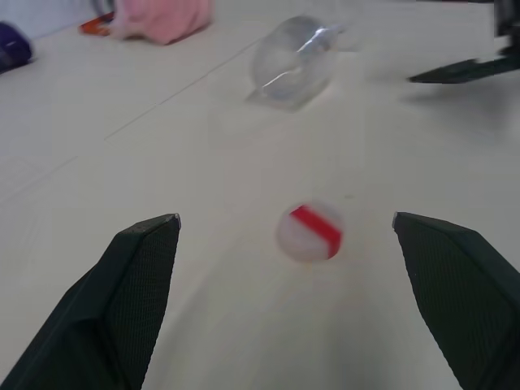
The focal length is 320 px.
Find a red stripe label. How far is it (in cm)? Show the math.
Pixel: (309, 218)
Edge pixels: (301, 206), (338, 249)
Size in pixels = sqrt((338 - 301)**2 + (249 - 206)**2) = 57 px
Physical size ~ 3.4 cm
Distance from the camera = focal length * physical size / size in pixels = 320 * 3.4 / 57 = 19.1 cm
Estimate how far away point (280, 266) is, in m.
0.188
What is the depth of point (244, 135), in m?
0.292
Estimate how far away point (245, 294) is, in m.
0.176
